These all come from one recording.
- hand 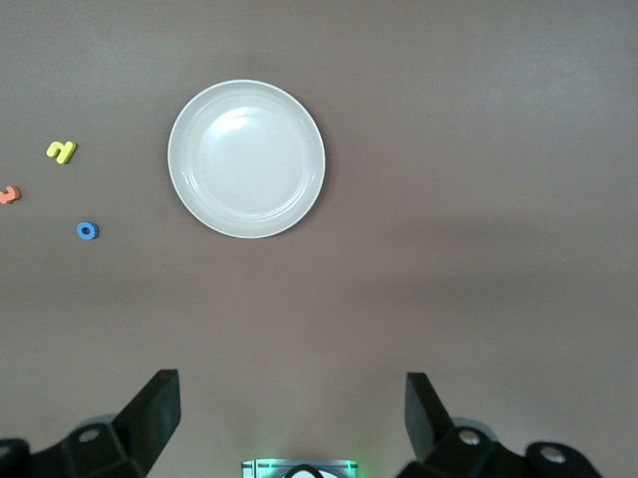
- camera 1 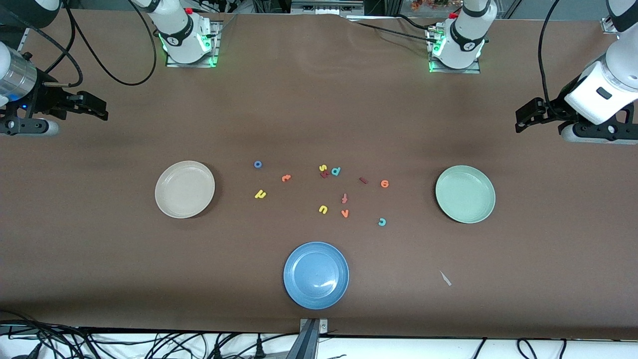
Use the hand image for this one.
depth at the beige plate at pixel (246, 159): 51 cm
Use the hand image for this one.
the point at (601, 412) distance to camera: 63 cm
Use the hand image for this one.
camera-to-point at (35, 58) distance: 48 cm
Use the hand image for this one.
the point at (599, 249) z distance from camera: 55 cm
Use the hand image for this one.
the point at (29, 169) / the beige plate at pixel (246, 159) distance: 29 cm
